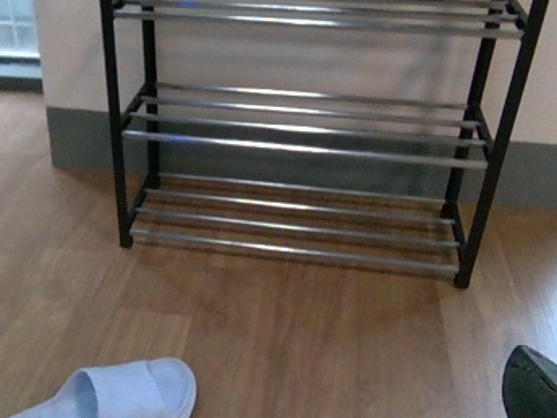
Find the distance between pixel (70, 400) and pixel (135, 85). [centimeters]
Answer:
59.2 cm
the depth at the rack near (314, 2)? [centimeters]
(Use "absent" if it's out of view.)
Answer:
95.6 cm
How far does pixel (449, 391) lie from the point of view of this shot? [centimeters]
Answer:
78.3 cm
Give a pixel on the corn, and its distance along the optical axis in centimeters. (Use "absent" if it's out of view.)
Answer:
absent
